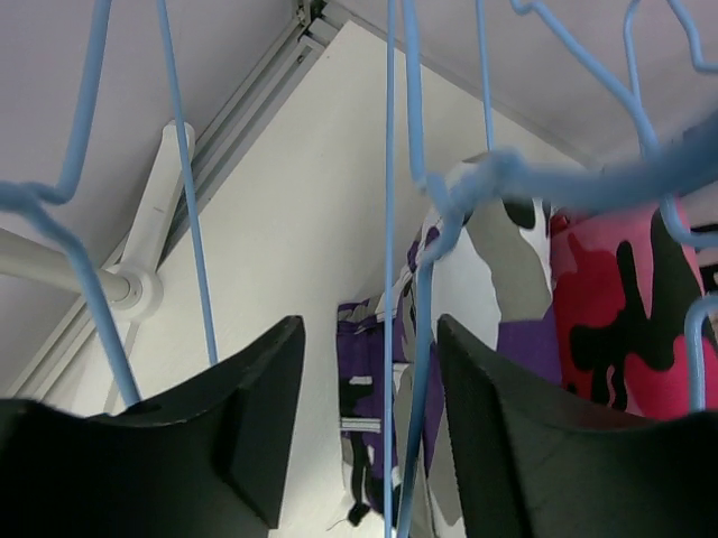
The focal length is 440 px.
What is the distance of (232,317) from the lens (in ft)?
1.49

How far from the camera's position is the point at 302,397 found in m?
0.44

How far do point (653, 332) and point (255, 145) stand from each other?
0.42 metres

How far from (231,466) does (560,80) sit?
50.1 centimetres

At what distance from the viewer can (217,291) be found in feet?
1.50

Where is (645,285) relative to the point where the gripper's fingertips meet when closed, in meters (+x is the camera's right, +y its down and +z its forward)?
(0.154, -0.011, 0.091)

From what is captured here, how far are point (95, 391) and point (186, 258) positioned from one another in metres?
0.15

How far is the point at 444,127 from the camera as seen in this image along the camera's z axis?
1.680 feet

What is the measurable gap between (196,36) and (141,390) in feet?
1.15

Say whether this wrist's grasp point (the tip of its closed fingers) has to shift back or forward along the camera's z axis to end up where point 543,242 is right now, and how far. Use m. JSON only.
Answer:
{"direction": "forward", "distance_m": 0.085}

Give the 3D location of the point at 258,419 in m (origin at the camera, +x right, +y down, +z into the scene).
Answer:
(-0.024, 0.033, 0.097)

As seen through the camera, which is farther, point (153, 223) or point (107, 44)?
point (153, 223)

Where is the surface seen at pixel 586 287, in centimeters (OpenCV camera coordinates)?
(13.9, 1.1, 27.4)

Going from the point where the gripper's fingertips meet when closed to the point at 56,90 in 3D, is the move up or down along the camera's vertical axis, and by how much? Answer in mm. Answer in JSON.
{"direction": "up", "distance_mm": 148}

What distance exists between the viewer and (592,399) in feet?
0.90

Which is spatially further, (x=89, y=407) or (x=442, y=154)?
(x=442, y=154)

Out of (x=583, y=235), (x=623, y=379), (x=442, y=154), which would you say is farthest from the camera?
(x=442, y=154)

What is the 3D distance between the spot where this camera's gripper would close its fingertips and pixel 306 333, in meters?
0.32

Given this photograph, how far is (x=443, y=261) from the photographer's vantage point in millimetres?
261

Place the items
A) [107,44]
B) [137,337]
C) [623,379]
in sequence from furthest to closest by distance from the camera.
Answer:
[137,337]
[107,44]
[623,379]

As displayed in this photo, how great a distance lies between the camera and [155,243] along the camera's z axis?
1.455 feet

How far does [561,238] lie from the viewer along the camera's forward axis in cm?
29.5

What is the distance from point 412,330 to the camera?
1.001 ft

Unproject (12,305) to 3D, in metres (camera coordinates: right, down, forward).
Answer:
(-0.313, 0.032, 0.385)

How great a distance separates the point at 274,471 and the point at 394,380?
0.802ft

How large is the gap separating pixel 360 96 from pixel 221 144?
17.1cm

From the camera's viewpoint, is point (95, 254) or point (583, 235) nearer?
point (583, 235)
